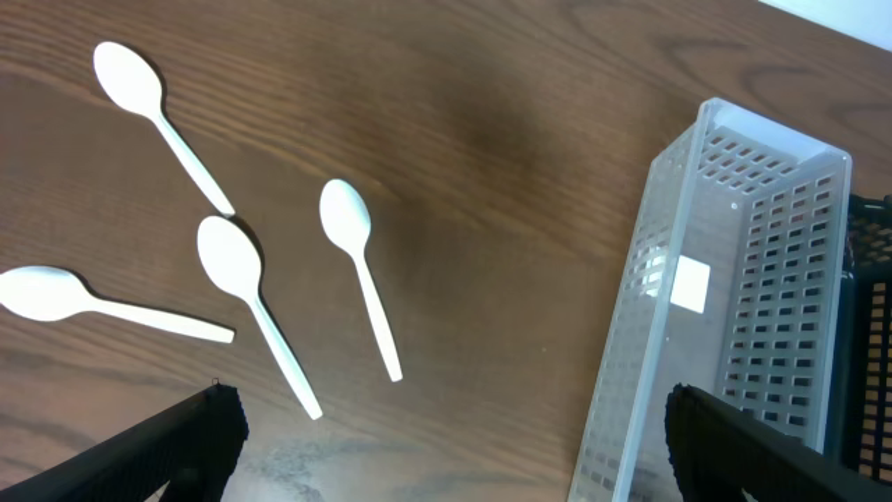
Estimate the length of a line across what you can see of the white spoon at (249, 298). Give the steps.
True span ~ 16.4 cm
Endpoints: (209, 216), (306, 411)
Span in the image = sqrt((306 - 209)**2 + (411 - 216)**2) = 218 px
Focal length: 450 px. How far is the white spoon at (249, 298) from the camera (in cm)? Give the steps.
Distance = focal length * true span / span in the image = 450 * 16.4 / 218 = 33.9 cm
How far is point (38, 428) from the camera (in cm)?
30.3
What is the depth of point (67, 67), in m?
0.359
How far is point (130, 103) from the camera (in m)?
0.358
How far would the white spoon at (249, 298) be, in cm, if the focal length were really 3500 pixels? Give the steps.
Distance = focal length * true span / span in the image = 3500 * 16.4 / 218 = 263.3 cm
